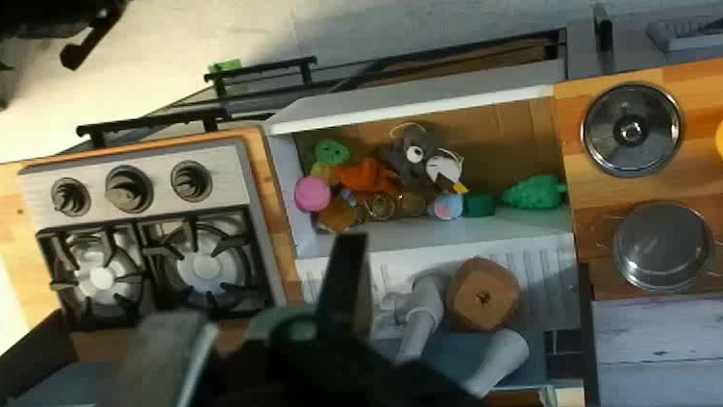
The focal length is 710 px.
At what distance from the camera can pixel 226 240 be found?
89.4 cm

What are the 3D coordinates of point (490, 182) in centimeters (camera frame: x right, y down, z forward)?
(15.9, -2.6, 85.5)

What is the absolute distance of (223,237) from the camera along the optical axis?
89.4 cm

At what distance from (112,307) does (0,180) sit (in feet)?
0.706

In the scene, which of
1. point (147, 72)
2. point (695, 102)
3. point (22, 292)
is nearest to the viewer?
point (695, 102)

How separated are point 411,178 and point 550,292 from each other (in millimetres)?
214

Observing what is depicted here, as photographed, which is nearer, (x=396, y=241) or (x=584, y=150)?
(x=584, y=150)

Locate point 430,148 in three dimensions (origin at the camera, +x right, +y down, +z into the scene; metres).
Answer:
(0.083, -0.065, 0.835)

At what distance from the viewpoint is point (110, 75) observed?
153.3cm

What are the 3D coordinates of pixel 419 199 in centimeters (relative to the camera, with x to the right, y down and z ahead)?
(7.3, -0.5, 86.9)

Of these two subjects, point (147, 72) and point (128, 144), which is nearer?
point (128, 144)

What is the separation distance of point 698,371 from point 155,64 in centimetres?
119.0

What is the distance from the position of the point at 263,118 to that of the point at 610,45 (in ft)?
1.490

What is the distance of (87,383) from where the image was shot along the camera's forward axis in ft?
3.069

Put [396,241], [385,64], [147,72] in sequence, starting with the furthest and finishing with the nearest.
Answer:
[147,72] → [385,64] → [396,241]

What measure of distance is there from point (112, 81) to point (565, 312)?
1124mm

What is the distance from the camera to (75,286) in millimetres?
983

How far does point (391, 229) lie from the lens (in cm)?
88.4

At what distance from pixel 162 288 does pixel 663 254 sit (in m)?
0.622

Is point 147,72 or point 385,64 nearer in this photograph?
point 385,64

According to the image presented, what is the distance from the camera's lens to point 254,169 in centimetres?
86.6

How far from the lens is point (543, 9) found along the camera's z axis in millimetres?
1242

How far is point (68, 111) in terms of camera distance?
1593mm
